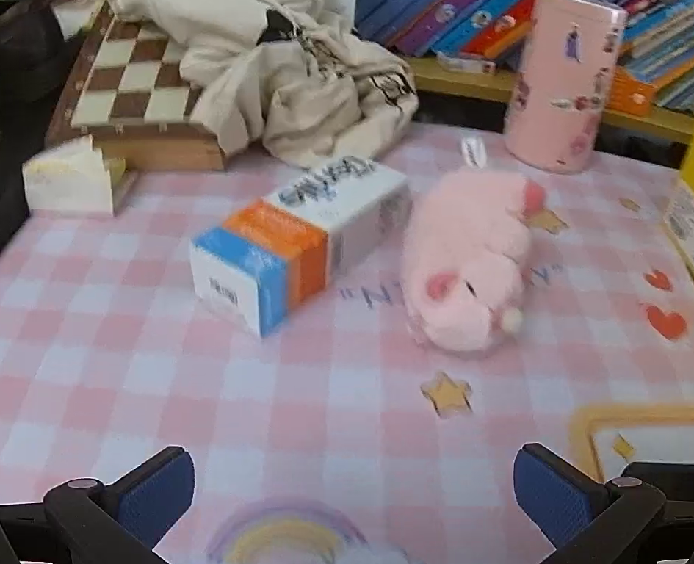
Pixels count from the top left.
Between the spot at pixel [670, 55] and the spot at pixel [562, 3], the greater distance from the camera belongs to the spot at pixel [670, 55].
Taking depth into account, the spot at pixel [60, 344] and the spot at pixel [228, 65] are 22.8cm apart.
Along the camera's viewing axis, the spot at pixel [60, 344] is 27.6cm out.
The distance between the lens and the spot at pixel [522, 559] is 20.3cm.
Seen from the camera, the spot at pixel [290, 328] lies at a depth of 29.9cm.
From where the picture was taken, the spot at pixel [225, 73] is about 35.8cm away.
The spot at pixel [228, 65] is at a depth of 37.5cm.
